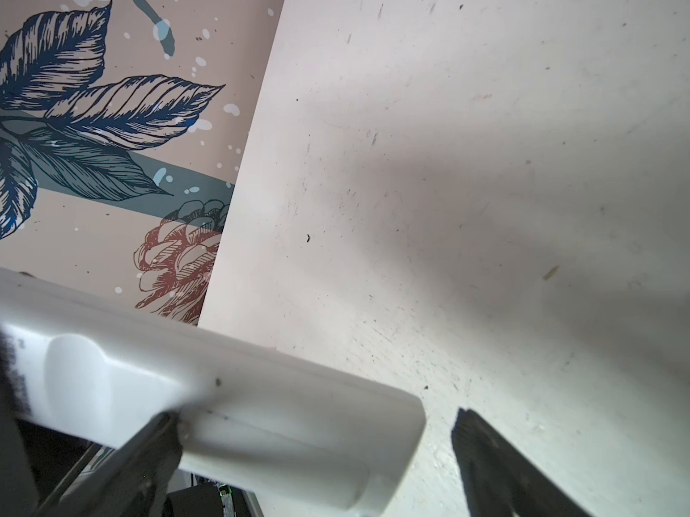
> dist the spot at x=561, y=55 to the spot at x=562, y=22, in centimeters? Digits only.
1.8
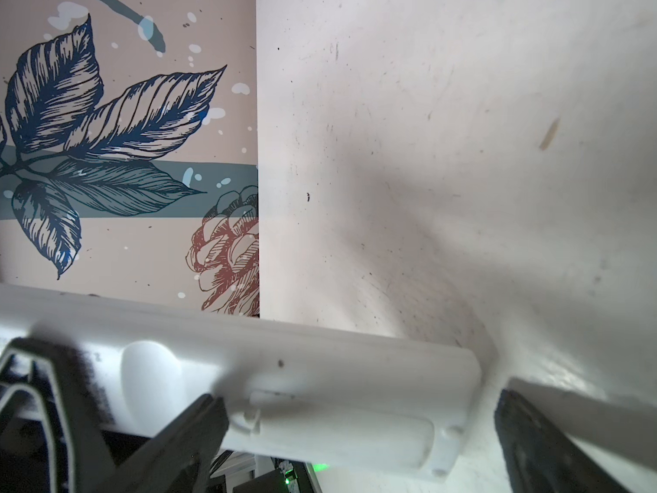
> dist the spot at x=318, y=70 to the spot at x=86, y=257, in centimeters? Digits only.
45.4
